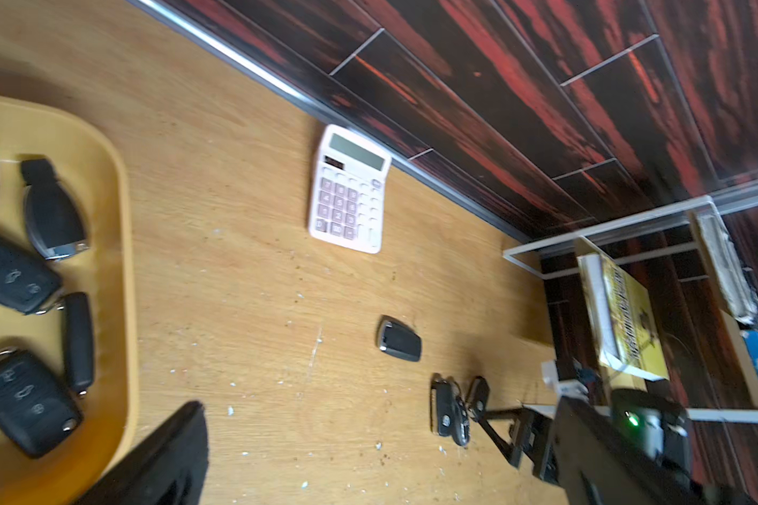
Measured left/right from the fingertips, the black car key at (5, 272) sits 26.0 cm to the left.
The black car key at (5, 272) is at a depth of 25.1 cm.
